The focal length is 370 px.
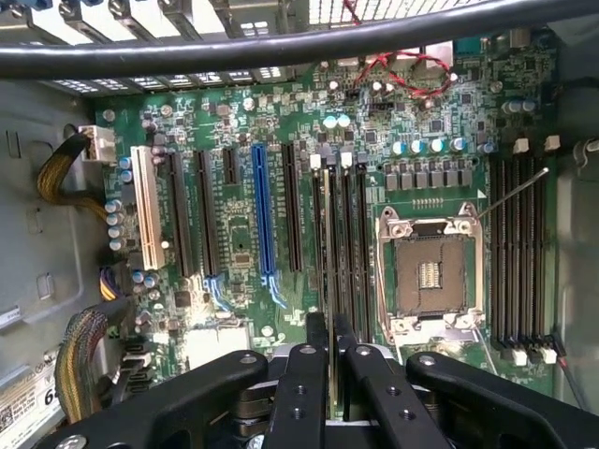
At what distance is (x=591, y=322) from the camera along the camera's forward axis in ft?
0.770

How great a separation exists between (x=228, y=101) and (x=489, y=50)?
18.3 cm

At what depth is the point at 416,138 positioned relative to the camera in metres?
0.257

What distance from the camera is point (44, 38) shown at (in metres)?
0.160

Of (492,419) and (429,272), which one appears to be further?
(429,272)

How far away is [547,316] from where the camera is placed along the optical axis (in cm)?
26.8

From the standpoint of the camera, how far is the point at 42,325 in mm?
210

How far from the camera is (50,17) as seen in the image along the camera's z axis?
0.148 m

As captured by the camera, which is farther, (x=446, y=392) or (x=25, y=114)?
(x=25, y=114)

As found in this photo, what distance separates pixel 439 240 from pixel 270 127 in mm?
144

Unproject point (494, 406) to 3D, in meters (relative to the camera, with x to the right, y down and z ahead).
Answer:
(0.046, 0.042, 0.085)

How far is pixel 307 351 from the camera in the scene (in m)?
0.115

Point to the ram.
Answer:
(329, 281)

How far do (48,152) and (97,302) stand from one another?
107mm

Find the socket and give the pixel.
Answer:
(430, 270)

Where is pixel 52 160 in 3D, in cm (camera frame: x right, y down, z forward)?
(-13.3, -3.7, 19.7)

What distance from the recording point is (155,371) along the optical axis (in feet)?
0.925

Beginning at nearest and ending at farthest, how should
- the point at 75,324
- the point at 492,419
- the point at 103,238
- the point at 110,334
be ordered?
1. the point at 492,419
2. the point at 75,324
3. the point at 110,334
4. the point at 103,238

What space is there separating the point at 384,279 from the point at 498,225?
89 mm
